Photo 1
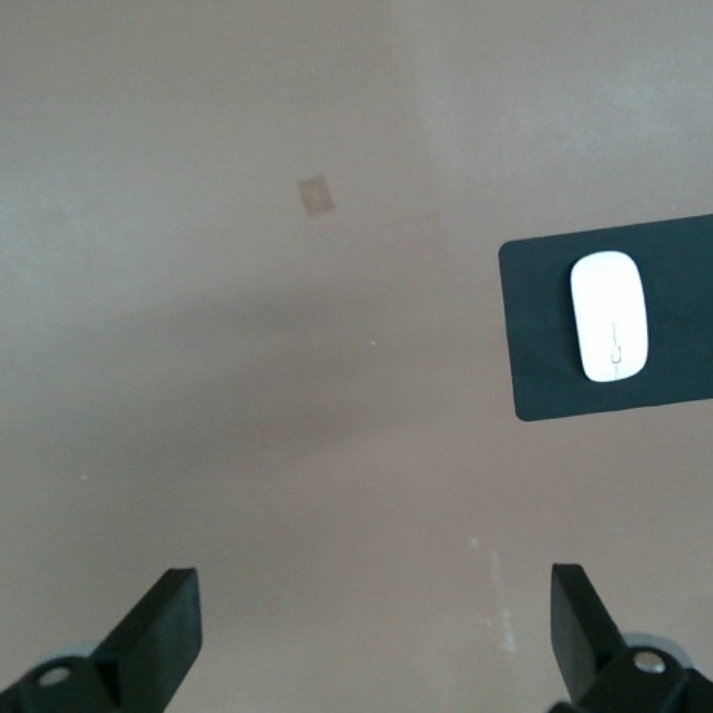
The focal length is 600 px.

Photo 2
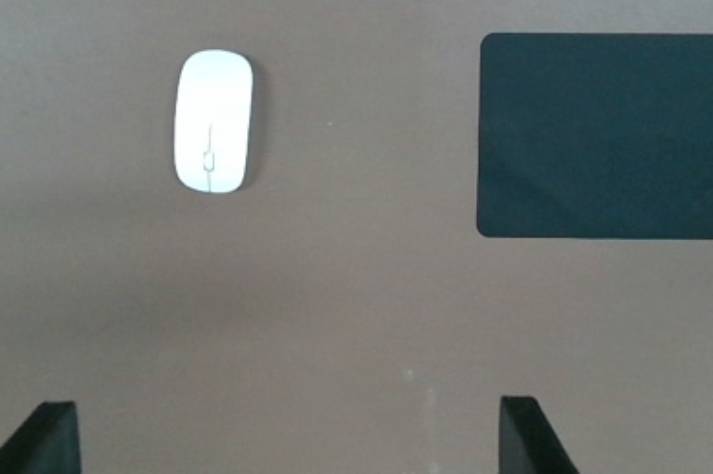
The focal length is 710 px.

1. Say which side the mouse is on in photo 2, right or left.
left
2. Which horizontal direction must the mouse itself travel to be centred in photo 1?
left
